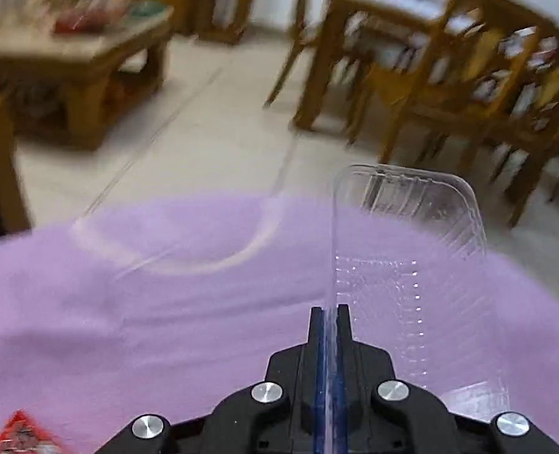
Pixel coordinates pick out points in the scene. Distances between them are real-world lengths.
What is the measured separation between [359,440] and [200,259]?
19.9 centimetres

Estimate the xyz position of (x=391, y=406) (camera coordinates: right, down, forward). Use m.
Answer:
(0.023, 0.038, 0.073)

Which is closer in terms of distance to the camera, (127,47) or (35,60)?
(35,60)

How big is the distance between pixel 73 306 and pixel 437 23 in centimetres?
130.8

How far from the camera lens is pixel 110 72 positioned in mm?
1440

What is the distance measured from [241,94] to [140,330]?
2.179 metres

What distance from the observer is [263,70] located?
2.556m

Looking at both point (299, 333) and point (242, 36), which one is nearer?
point (299, 333)

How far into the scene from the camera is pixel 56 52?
120.5 cm

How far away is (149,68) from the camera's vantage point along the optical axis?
1962mm

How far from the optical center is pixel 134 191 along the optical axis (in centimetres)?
140.7

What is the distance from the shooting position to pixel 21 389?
0.526ft

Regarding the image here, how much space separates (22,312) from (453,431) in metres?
0.234

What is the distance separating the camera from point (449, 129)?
4.649ft

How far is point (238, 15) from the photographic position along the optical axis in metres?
2.820

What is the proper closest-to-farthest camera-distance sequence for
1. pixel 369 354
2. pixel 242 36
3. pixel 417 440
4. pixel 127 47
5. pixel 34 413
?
pixel 417 440, pixel 369 354, pixel 34 413, pixel 127 47, pixel 242 36

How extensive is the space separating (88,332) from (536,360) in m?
0.309

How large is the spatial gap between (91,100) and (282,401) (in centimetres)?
163.2

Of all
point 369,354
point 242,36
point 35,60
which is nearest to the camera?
point 369,354

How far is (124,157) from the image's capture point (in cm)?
154.8

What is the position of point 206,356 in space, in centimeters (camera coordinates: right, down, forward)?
(-4.2, 7.2, 20.4)

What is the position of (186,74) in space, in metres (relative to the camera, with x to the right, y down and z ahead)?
(-0.622, -0.980, 2.299)

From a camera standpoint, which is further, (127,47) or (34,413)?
(127,47)
